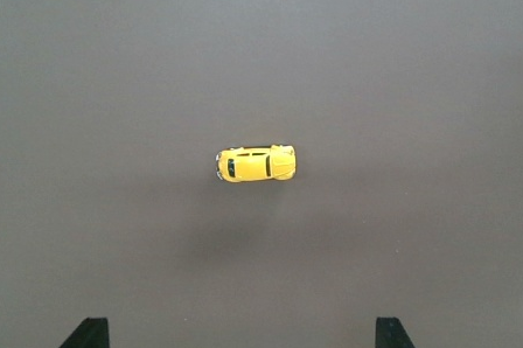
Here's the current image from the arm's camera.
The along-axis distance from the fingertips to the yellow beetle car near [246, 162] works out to 44 cm.
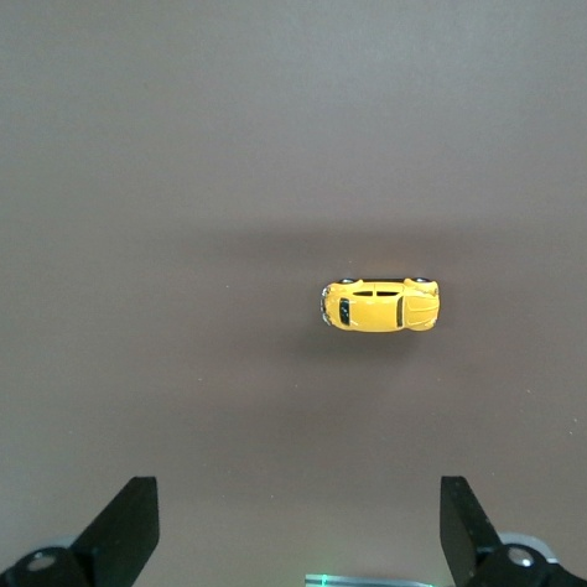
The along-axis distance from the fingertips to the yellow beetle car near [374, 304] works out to 27 cm.
